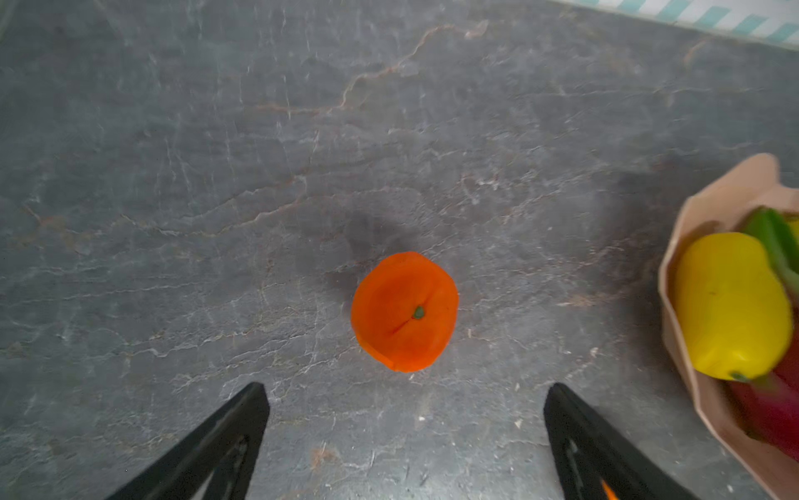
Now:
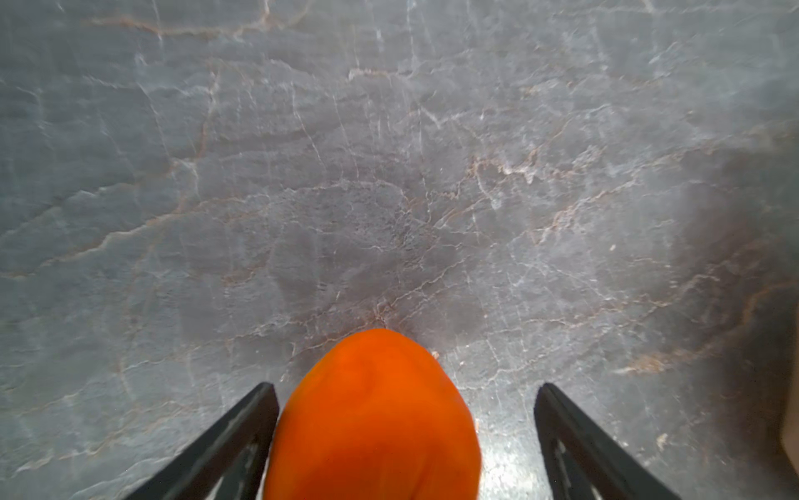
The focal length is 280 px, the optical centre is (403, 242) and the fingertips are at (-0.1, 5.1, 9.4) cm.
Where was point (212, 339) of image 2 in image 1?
[312, 273]
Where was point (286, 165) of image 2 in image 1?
[354, 178]
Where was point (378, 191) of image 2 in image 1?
[406, 193]
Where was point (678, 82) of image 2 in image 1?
[584, 133]
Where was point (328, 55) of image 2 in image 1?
[377, 122]
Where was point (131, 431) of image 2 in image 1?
[266, 323]
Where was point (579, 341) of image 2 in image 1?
[532, 284]
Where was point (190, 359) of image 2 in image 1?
[300, 284]
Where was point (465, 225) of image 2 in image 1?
[457, 213]
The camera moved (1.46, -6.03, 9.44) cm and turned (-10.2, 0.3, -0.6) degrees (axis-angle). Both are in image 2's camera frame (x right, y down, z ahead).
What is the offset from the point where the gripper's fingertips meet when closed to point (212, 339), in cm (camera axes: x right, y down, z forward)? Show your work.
In image 1: (312, 273)
Lens distortion: small
Without the rotation = (312, 273) rotated by (10.2, -0.3, 0.6) degrees = (311, 222)
Disparity in y = 222 - 339 = -117 px
Pixels from centre = 222 - 242 = -20 px
Depth = (focal length * move down - pixels from centre * move ahead) / disparity = (280 * (-6.03) - (-20) * 9.44) / (-117) = (-1688.4 - (-188.8)) / (-117) = -1499.6 / (-117) = 12.8 cm
Right of the camera: about -8.7 cm
Down from the camera: about 4.2 cm
Offset = (right, down, depth) - fingertips = (-8.7, 4.2, 12.8) - (-0.1, 5.1, 9.4) = (-8.6, -0.9, 3.4) cm
Between the fingers? no
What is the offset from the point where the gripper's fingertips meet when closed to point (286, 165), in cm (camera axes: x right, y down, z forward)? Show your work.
In image 1: (354, 178)
Lens distortion: small
Without the rotation = (354, 178) rotated by (10.2, -0.3, 0.6) degrees = (350, 122)
Disparity in x = 350 - 286 = 64 px
Pixels from centre = 350 - 403 = -53 px
Depth = (focal length * move right - pixels from centre * move ahead) / disparity = (280 * 1.46 - (-53) * 9.44) / 64 = (408.8 - (-500.32)) / 64 = 909.12 / 64 = 14.2 cm
Right of the camera: about -5.9 cm
Down from the camera: about -3.6 cm
Offset = (right, down, depth) - fingertips = (-5.9, -3.6, 14.2) - (-0.1, 5.1, 9.4) = (-5.8, -8.7, 4.8) cm
Between the fingers? no
